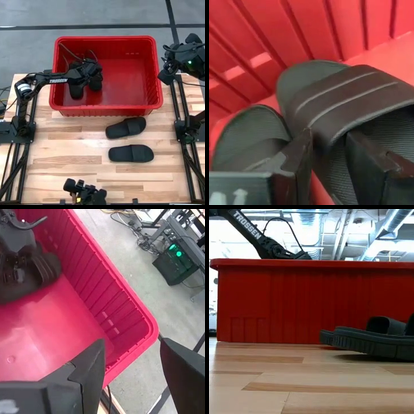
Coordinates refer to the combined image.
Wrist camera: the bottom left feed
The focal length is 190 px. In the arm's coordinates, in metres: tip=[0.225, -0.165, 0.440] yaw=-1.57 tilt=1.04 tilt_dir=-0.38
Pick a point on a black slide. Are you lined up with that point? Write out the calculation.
Black slide: pixel (19, 280)
Spot straight below the gripper: (17, 406)
Gap right in the image ~ -0.083 m
Gap up in the image ~ 0.259 m
Image right, in the arm's axes = (cos(yaw), sin(yaw)) = (cos(-1.57), sin(-1.57)) = (0.001, -1.000)
Image up, in the arm's axes = (-sin(yaw), cos(yaw)) = (1.000, 0.001)
Move = gap right * image right + gap up * image up = -0.083 * (0.001, -1.000) + 0.259 * (1.000, 0.001) = (0.259, 0.083) m
New position = tip + move = (0.225, -0.165) + (0.259, 0.083) = (0.484, -0.082) m
Length of the move = sqrt(0.259**2 + 0.083**2) = 0.272 m
Lined up (within 0.02 m)? 0.272 >= 0.02, so no
